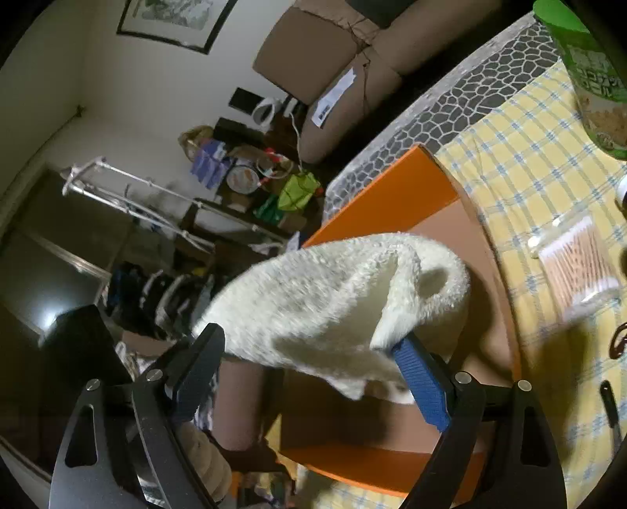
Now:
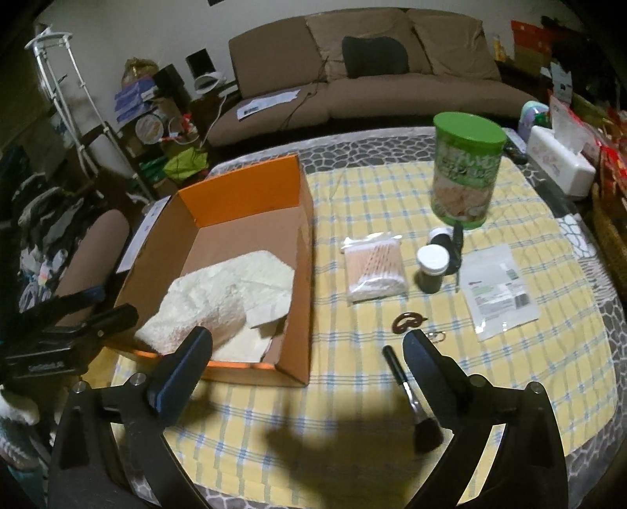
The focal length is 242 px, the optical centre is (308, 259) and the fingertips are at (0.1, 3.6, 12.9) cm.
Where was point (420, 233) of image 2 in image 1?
[603, 187]
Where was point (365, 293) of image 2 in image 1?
[580, 317]
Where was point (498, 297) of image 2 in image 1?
out of view
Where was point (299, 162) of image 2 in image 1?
[426, 152]
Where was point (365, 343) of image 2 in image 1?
[582, 386]
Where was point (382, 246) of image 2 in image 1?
[581, 235]
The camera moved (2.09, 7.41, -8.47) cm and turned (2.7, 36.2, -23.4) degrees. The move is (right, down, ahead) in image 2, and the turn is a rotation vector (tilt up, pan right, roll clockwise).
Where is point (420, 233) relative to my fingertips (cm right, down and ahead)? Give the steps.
In image 1: (603, 187)
Lens distortion: too large to triangulate
Depth: about 31.1 cm
Right of the camera: about 15.8 cm
Down from the camera: about -3.6 cm
From the fingertips = (right, down, depth) - fingertips = (15.8, -3.6, 31.1) - (0.1, 3.6, 12.9) = (15.7, -7.2, 18.2) cm
Would closing now pinch that exact spot? no
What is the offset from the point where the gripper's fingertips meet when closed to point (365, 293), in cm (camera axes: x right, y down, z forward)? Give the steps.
In image 1: (580, 317)
Lens distortion: too large to triangulate
Depth: about 26.1 cm
Right of the camera: about 6.4 cm
Down from the camera: about 3.8 cm
From the fingertips = (right, down, depth) - fingertips = (6.4, 3.8, 26.1) - (0.1, 3.6, 12.9) = (6.3, 0.2, 13.2) cm
Would closing now pinch that exact spot? no
